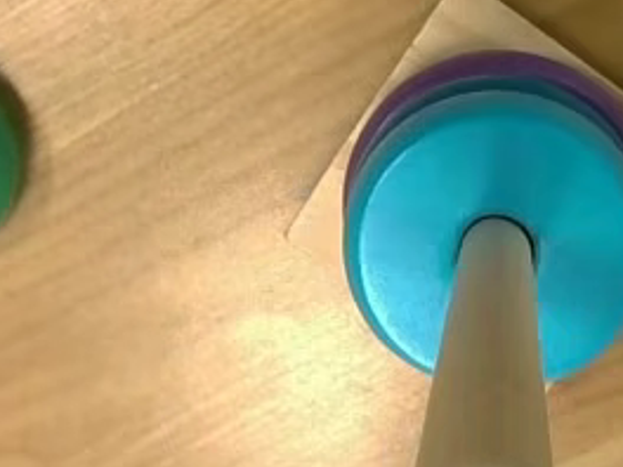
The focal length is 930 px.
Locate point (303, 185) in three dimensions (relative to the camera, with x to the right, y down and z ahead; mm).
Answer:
(-2, -14, 269)

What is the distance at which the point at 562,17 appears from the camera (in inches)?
9.63

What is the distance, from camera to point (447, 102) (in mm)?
193

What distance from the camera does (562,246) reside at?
17.9 cm

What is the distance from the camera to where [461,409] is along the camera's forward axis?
95 millimetres

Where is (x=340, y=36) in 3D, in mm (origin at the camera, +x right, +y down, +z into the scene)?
(9, -54, 257)

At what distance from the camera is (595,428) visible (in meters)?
0.269

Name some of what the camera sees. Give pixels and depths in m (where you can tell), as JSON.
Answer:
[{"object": "purple ring", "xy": [499, 62]}, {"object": "light blue ring", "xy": [404, 241]}, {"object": "wooden peg", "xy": [484, 432], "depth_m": 0.088}]

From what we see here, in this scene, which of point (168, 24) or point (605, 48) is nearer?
point (605, 48)

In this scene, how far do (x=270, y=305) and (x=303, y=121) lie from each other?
5.6 cm

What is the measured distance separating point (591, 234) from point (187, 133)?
133 mm

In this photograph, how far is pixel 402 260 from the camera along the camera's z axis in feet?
0.619

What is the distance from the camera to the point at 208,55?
266mm

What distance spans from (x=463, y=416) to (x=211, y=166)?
0.618 feet

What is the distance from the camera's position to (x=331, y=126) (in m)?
0.264

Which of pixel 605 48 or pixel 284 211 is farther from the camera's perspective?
pixel 284 211
